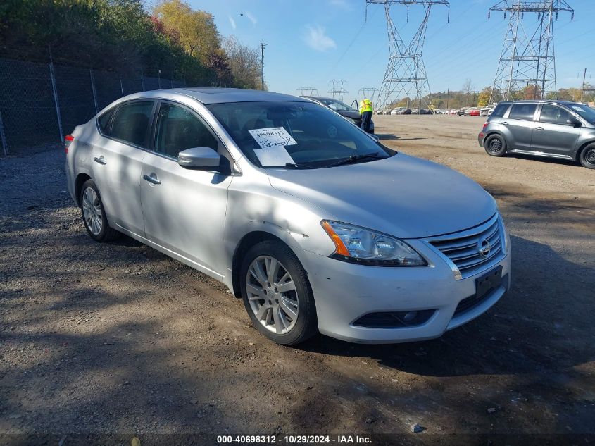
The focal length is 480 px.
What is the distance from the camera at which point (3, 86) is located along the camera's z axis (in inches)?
498

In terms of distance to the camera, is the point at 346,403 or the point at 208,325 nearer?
the point at 346,403

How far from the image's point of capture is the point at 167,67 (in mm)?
29547

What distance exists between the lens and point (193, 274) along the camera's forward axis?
185 inches

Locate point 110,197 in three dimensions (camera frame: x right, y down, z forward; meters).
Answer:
(-1.88, -0.26, 4.86)

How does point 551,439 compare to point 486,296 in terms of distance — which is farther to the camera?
point 486,296

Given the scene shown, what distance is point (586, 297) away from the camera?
4.25 meters

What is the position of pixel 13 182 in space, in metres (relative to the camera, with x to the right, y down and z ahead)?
(-5.26, -0.76, 8.89)

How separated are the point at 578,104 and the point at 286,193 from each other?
12.8 m

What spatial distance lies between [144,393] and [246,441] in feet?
2.46

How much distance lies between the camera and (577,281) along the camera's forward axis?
4.61 meters

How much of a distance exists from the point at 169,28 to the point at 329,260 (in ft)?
185

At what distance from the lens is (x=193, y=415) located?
106 inches

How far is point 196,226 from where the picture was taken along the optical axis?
12.5 ft

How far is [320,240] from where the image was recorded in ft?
9.61

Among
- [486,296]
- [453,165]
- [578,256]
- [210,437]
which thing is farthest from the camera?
[453,165]

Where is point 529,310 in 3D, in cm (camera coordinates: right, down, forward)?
(192, 72, 398)

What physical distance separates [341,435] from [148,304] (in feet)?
7.12

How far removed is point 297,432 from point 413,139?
738 inches

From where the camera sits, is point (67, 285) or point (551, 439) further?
point (67, 285)

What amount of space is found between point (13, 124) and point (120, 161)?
35.2 ft

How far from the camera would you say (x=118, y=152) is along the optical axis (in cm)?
473

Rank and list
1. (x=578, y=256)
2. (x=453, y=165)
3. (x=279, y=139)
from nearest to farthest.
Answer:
(x=279, y=139)
(x=578, y=256)
(x=453, y=165)
